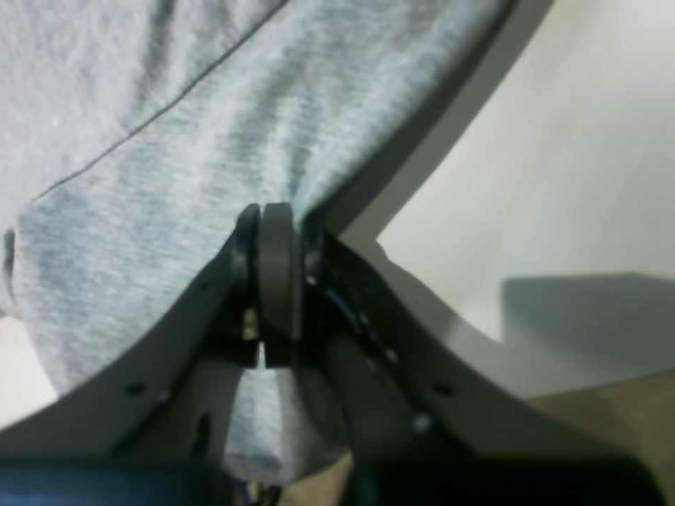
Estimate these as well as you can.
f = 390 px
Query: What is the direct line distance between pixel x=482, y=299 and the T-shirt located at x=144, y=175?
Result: 10.9 centimeters.
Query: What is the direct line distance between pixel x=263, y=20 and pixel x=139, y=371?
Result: 10.2 centimeters.
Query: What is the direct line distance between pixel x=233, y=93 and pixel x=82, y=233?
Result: 7.4 centimeters.
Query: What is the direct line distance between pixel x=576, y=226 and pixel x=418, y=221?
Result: 3.6 centimeters.
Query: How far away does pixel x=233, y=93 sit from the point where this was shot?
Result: 11.2 centimeters.
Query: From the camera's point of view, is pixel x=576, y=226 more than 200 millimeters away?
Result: Nope.
